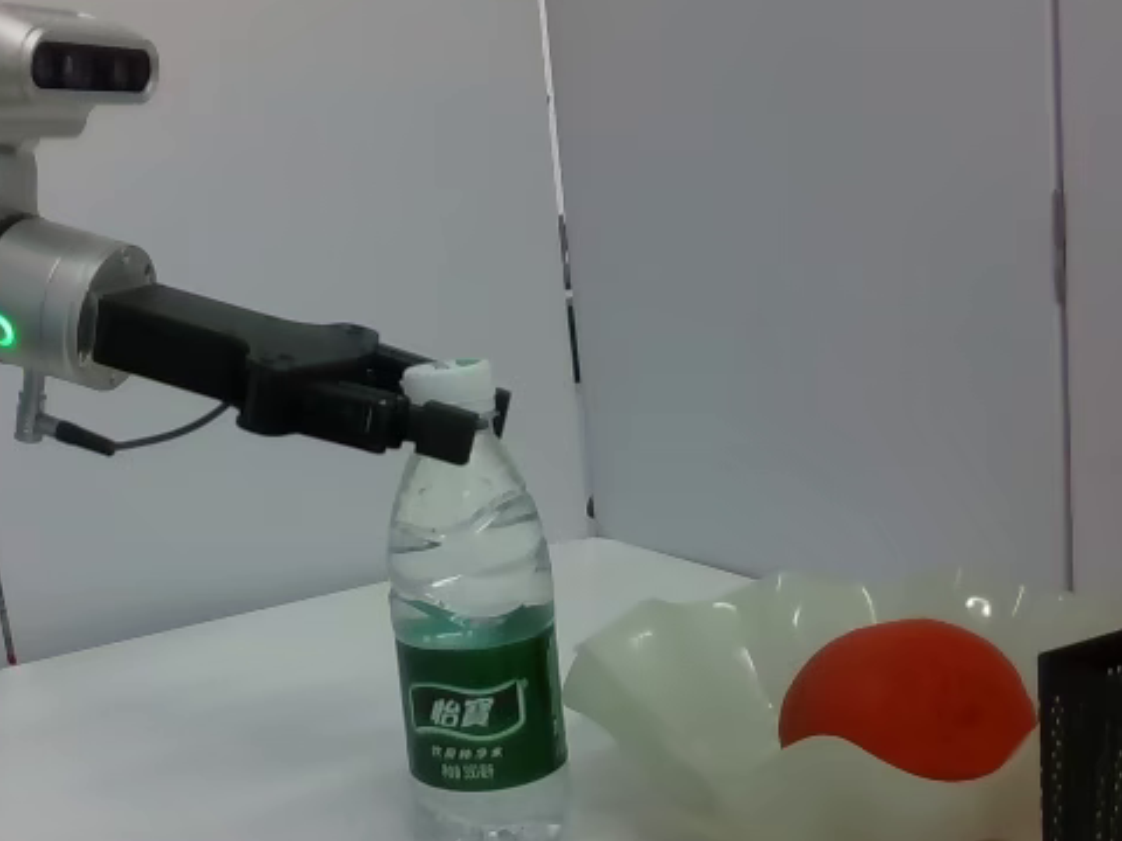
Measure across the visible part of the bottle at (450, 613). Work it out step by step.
True size ~ 5.8 cm
Edges: (394, 618), (553, 604)
Size in pixels = sqrt((553 - 394)**2 + (618 - 604)**2) = 160 px
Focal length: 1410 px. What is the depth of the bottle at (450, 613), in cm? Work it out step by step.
Distance from the camera = focal length * true size / size in pixels = 1410 * 5.8 / 160 = 51.1 cm
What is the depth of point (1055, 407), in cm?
62.5
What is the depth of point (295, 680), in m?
0.768
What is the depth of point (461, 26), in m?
0.916
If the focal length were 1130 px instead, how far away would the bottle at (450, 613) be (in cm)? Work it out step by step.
Distance from the camera = focal length * true size / size in pixels = 1130 * 5.8 / 160 = 41.0 cm
